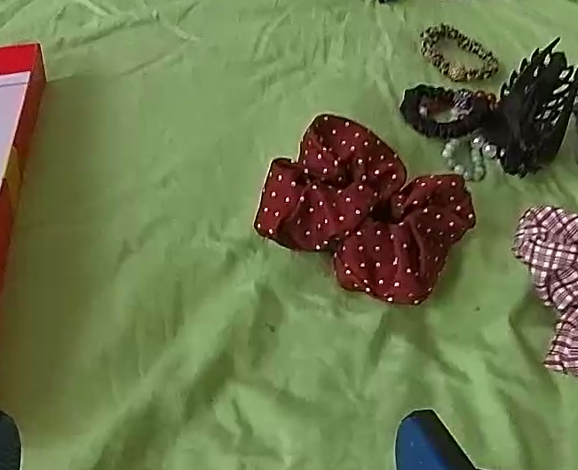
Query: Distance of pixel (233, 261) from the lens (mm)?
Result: 244 millimetres
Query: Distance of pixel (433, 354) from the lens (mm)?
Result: 220 millimetres
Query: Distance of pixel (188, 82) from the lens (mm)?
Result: 330 millimetres
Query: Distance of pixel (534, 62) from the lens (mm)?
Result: 309 millimetres
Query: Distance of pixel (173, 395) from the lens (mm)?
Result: 195 millimetres
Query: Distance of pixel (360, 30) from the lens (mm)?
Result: 383 millimetres
